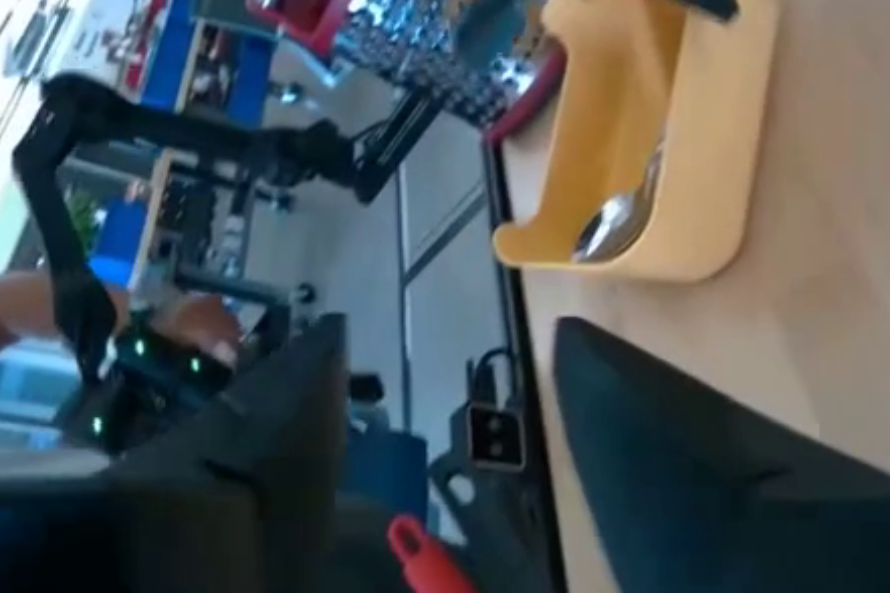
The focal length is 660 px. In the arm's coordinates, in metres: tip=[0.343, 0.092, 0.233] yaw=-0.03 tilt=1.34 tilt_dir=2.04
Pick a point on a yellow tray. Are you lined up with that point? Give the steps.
Yellow tray: at (640, 138)
Going straight down, the gripper lands: right of the picture
Error right in the picture ~ -0.122 m
Error up in the picture ~ 0.276 m
Picture right, in the arm's axes = (cos(yaw), sin(yaw)) = (cos(-0.03), sin(-0.03)) = (1.000, -0.030)
Picture up, in the arm's axes = (-sin(yaw), cos(yaw)) = (0.030, 1.000)
Move = error right * picture right + error up * picture up = -0.122 * (1.000, -0.030) + 0.276 * (0.030, 1.000) = (-0.114, 0.280) m
Goal = tip + move = (0.343, 0.092) + (-0.114, 0.280) = (0.229, 0.372) m
Length of the move = sqrt((-0.114)**2 + 0.280**2) = 0.302 m
Lined up (within 0.02 m)? 0.302 >= 0.02, so no
